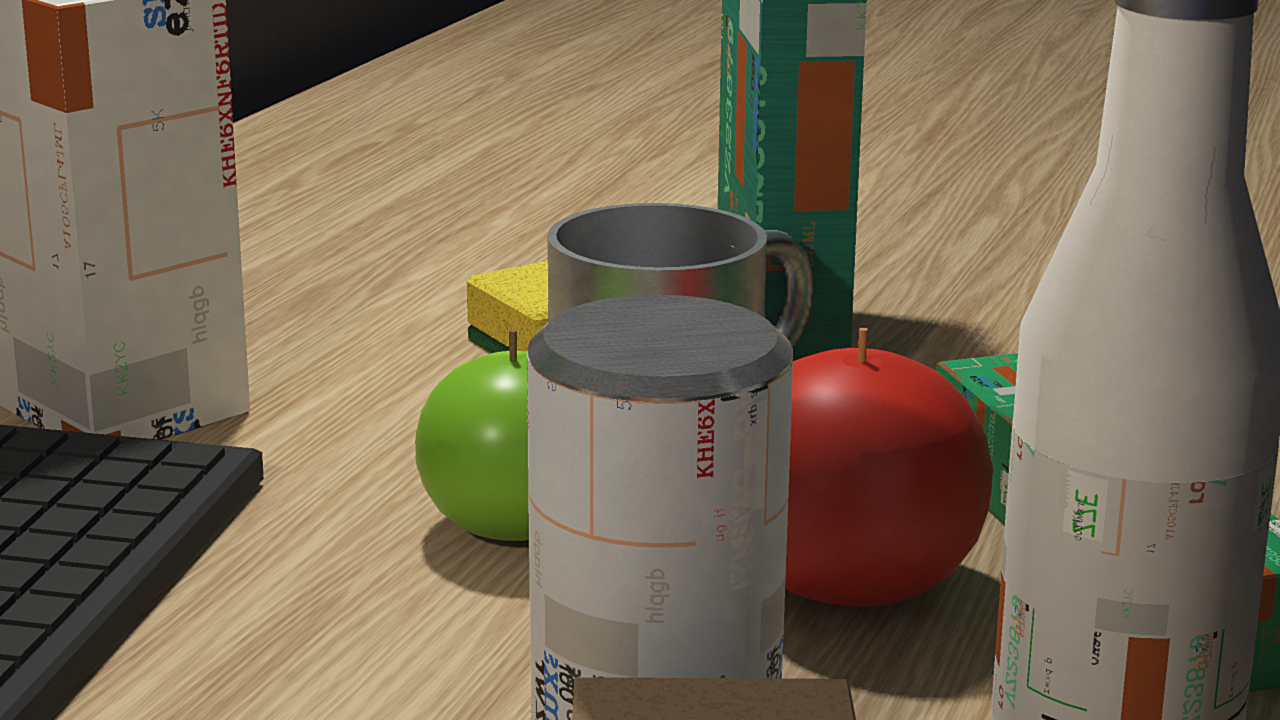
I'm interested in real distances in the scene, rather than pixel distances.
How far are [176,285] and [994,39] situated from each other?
759 millimetres

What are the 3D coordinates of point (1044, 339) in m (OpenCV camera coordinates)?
(0.090, -0.005, 0.490)

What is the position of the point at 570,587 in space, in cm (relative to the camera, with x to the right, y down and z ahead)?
(-1.7, 5.6, 54.3)

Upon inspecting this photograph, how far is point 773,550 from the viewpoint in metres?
0.55

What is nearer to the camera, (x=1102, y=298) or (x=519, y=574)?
(x=1102, y=298)

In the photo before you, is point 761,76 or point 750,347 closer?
point 750,347

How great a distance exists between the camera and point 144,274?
76.5 cm

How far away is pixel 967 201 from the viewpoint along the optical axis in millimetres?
1072

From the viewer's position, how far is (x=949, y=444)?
2.103 feet

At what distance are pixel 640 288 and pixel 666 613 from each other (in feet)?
0.69

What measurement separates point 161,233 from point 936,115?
0.57m

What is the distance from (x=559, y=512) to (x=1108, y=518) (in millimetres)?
134

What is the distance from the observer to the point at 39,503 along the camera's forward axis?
0.70 m

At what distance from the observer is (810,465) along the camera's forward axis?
2.084ft

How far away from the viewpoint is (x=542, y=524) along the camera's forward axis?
21.54 inches

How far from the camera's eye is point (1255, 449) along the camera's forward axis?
1.594 ft

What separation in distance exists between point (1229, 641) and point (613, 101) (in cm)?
78.9

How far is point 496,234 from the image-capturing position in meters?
1.02

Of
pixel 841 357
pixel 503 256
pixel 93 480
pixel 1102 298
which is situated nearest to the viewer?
pixel 1102 298

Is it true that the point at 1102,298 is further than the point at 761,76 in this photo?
No

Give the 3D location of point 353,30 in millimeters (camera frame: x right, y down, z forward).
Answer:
(-180, -207, 1381)

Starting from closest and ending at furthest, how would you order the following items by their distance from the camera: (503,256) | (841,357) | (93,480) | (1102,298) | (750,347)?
1. (1102,298)
2. (750,347)
3. (841,357)
4. (93,480)
5. (503,256)

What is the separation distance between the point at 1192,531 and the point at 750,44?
37.0cm
